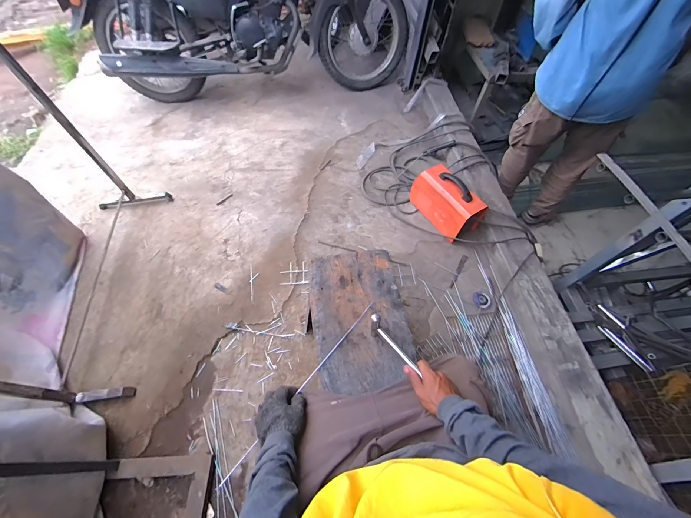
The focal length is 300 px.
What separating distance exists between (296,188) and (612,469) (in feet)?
5.333

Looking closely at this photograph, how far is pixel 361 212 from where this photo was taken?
4.998ft

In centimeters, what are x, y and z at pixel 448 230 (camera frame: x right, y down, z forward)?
(47.9, -13.4, 138.2)

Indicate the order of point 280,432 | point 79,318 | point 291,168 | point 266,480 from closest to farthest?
point 266,480, point 280,432, point 79,318, point 291,168

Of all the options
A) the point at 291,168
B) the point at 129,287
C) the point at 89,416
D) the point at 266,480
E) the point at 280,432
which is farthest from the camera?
the point at 291,168

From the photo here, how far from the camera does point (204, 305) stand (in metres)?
1.257

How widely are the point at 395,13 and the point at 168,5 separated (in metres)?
1.293

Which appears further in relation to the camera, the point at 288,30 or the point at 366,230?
the point at 288,30

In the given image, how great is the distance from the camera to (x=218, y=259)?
1.376 m

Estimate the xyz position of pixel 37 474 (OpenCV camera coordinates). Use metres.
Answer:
(-0.738, 0.516, 0.709)

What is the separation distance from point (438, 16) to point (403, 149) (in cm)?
76.8

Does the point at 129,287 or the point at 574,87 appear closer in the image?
the point at 574,87

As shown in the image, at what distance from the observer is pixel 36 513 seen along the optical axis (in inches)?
27.21

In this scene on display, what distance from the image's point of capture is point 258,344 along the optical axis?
1.173 metres

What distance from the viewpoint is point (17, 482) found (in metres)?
0.661

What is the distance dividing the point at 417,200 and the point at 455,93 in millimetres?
1383

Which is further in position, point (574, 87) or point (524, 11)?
point (524, 11)

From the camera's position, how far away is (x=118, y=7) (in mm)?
1624

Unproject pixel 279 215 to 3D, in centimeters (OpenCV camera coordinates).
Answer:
(-33.7, -22.0, 150.7)

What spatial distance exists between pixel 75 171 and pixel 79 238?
1.848 ft

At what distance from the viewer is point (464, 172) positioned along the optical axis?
4.999 feet

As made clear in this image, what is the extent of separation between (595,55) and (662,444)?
1256 millimetres

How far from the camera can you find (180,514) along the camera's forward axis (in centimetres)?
87.8
